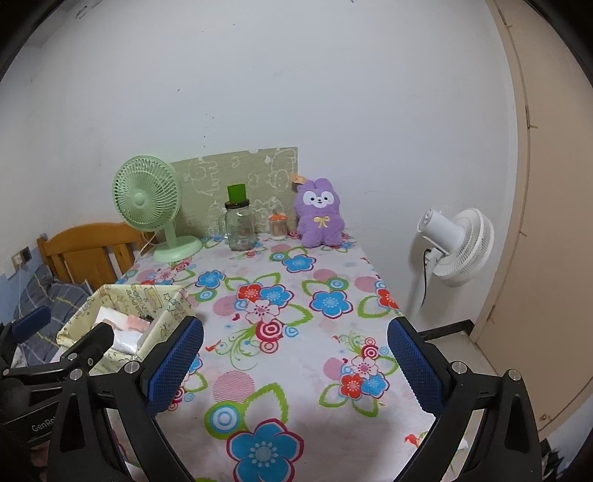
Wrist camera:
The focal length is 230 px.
Looking at the gripper camera image, is the purple plush toy narrower than 2 inches?
No.
Is the green desk fan on the right-hand or left-hand side of the purple plush toy in this picture?
left
